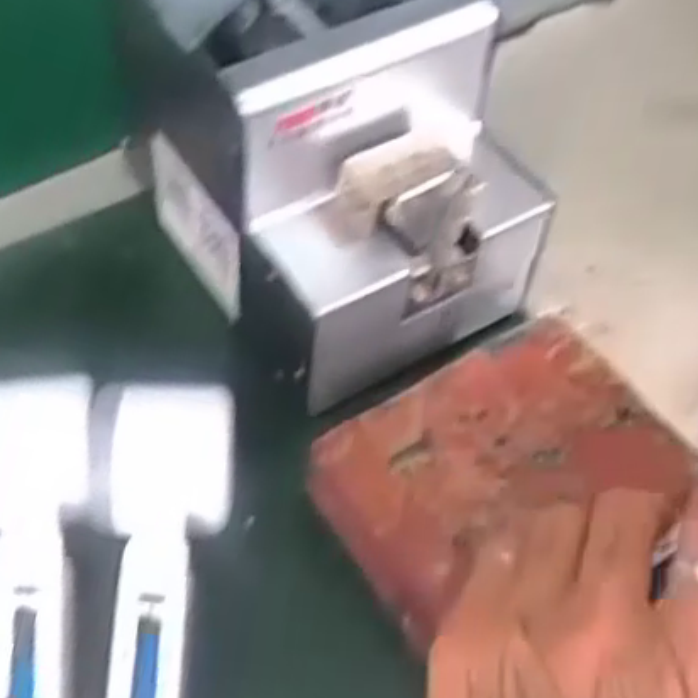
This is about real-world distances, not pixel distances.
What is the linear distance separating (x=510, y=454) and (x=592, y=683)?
0.14 metres

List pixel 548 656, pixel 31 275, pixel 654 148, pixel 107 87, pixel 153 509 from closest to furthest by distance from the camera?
pixel 548 656 → pixel 153 509 → pixel 31 275 → pixel 654 148 → pixel 107 87

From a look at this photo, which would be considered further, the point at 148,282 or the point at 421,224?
the point at 148,282

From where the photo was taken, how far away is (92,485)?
407 mm

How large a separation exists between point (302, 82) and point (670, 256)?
0.793 feet

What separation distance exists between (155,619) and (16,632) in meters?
0.05

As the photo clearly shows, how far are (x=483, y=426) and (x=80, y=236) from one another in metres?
0.22

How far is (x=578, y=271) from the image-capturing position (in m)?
0.54

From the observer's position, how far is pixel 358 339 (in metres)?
0.45

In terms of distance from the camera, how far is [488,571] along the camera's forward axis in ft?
1.14

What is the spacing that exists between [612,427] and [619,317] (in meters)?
0.10

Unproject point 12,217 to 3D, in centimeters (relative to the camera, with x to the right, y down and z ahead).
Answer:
(-17.4, -6.8, 53.7)

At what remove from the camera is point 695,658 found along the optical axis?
1.005 ft

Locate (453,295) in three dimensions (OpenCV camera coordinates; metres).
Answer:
(0.044, -0.023, 0.460)

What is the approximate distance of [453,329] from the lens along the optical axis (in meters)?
0.49

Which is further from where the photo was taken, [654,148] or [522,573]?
[654,148]

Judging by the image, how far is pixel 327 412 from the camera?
474 millimetres

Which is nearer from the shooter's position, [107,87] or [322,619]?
[322,619]

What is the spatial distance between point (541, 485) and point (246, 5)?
23.8 cm

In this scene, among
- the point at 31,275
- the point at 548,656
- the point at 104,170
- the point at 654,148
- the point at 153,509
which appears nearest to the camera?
the point at 548,656

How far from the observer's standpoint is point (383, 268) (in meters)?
0.43

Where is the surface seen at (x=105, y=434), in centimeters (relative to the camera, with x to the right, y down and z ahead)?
(-9.5, 3.3, 41.4)

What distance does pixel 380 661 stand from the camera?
1.359 feet
